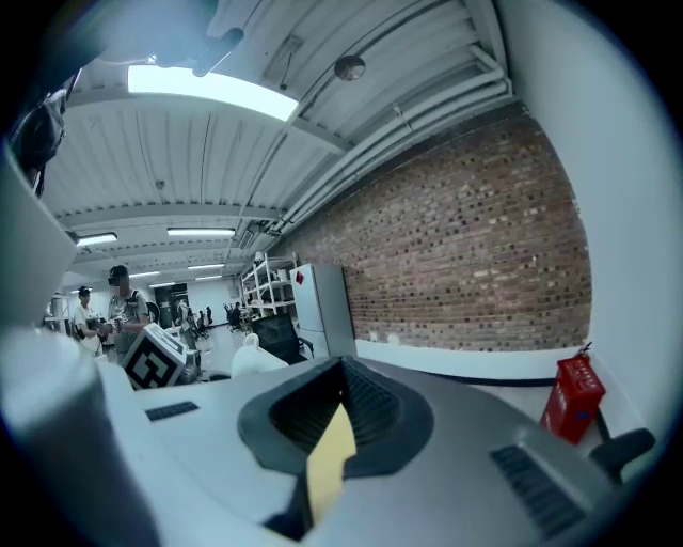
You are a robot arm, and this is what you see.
Estimate depth: the surface at [348, 134]. In metres, please. Round it. 1.5 meters
From the viewpoint of this shot, is the surface at [459, 232] under 2.8 meters away? Return a boolean. true
How much distance separates the camera from the surface at [453, 239] (metres)? Round it. 1.3 meters
